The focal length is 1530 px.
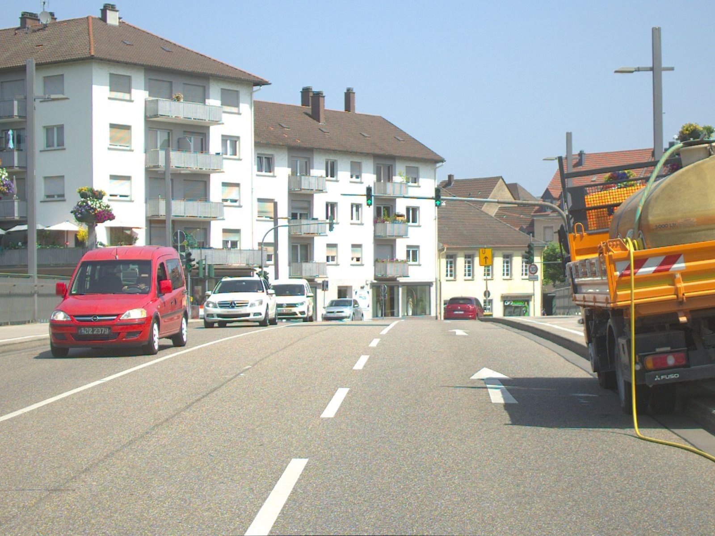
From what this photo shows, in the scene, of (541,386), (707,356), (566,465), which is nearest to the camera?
(566,465)

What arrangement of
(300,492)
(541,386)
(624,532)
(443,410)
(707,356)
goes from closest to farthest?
(624,532)
(300,492)
(707,356)
(443,410)
(541,386)

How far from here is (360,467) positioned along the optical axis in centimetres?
1061

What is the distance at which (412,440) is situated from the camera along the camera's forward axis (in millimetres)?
12246

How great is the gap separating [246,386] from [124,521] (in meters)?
8.67

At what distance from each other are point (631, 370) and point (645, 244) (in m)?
1.63

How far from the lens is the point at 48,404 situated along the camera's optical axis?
50.4ft

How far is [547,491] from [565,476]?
2.22 feet

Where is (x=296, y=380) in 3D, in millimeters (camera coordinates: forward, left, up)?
(17854, 710, -1303)

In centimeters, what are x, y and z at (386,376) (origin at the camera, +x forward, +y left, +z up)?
(1873, -35, -131)

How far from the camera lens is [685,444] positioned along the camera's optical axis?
12.1 metres

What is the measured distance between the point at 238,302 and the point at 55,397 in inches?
1049

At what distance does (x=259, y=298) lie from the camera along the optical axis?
140 feet

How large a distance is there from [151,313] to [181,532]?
627 inches

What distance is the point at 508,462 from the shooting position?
10.9 metres

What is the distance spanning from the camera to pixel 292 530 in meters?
8.20

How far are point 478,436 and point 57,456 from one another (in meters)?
3.38

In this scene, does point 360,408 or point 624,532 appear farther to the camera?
point 360,408

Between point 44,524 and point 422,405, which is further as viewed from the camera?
point 422,405

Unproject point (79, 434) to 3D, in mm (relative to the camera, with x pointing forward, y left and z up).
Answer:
(12647, 2301, -1369)

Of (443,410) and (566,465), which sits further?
(443,410)

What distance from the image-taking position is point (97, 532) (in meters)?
8.17

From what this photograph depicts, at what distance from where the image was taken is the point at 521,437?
12539mm
